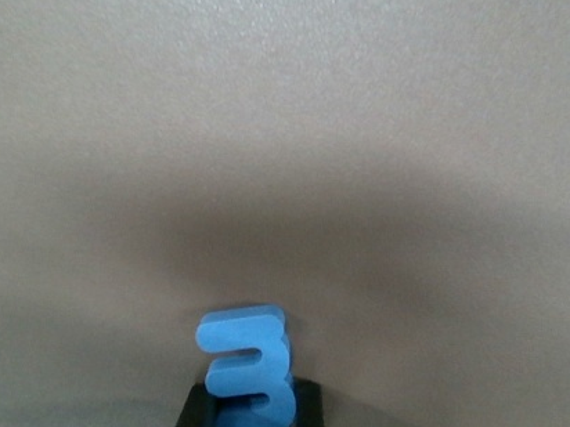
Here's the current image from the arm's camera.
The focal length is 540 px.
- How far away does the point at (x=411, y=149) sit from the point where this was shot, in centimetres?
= 14
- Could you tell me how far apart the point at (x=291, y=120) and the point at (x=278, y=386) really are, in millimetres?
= 72
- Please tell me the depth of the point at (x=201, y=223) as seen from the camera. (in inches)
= 6
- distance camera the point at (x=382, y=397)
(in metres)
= 0.16
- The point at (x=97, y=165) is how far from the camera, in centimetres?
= 14
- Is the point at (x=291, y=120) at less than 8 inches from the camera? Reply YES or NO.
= YES.
